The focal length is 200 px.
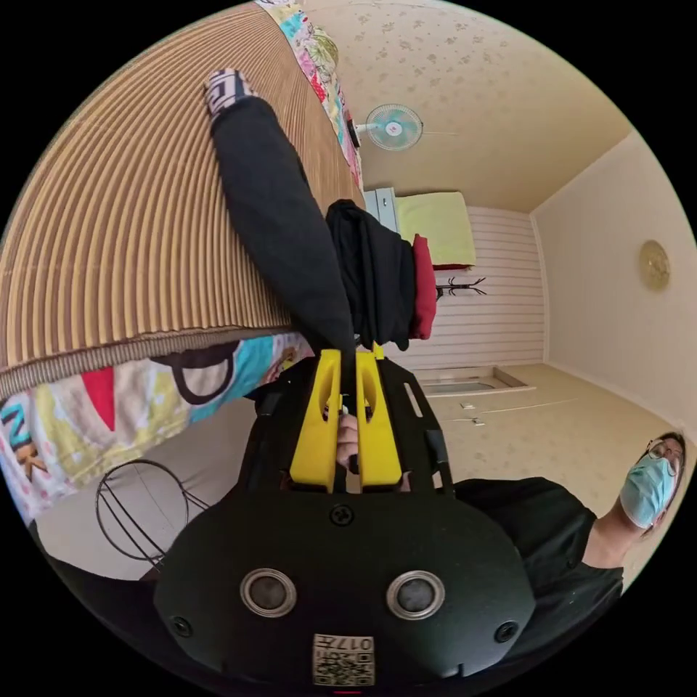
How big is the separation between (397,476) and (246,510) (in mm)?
49

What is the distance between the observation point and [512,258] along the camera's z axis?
2.070 m

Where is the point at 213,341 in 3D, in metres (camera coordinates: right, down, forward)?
(-0.118, -0.012, 0.152)

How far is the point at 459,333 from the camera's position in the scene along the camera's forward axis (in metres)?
2.493

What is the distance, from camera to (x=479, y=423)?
1.291 meters

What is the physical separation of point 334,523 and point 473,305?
287.4 cm

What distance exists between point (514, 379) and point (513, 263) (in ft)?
5.066

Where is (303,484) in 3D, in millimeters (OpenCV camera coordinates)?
(-16, 43, 60)

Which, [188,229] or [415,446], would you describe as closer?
[415,446]

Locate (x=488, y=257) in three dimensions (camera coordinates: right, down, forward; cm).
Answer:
(178.4, -127.8, 214.5)

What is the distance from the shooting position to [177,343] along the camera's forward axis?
0.116 meters

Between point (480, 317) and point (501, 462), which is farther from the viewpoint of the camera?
point (480, 317)

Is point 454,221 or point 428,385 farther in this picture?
point 428,385

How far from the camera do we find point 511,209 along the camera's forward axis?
1914 mm

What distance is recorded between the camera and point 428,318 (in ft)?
2.434

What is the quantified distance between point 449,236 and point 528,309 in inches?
59.50

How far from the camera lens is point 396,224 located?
75.48 inches

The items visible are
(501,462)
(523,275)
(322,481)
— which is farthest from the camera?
(523,275)

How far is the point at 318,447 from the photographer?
70mm

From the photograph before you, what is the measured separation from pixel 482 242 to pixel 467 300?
2.684ft

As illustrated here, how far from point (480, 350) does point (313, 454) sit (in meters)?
2.988

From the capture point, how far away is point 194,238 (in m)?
0.116

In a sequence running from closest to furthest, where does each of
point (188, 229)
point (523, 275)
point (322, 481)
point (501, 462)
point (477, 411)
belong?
point (322, 481), point (188, 229), point (501, 462), point (477, 411), point (523, 275)
